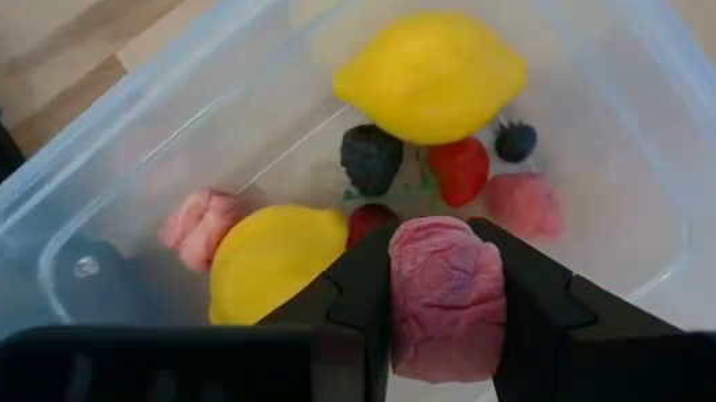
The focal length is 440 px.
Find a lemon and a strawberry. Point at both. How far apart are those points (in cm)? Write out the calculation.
Lemon: pixel (283, 244), depth ≈ 14.6 cm
Strawberry: pixel (459, 163), depth ≈ 15.4 cm
Gap across the image ≈ 6.5 cm
Depth gap = 15.4 − 14.6 = 0.8 cm
Total distance = √(gap across the image² + depth gap²) = √(6.5² + 0.8²) = 6.5 cm
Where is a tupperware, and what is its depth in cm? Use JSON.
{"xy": [226, 119], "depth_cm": 17.8}
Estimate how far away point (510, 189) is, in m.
0.159
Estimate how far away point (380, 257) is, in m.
0.080
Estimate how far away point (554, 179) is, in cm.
17.5
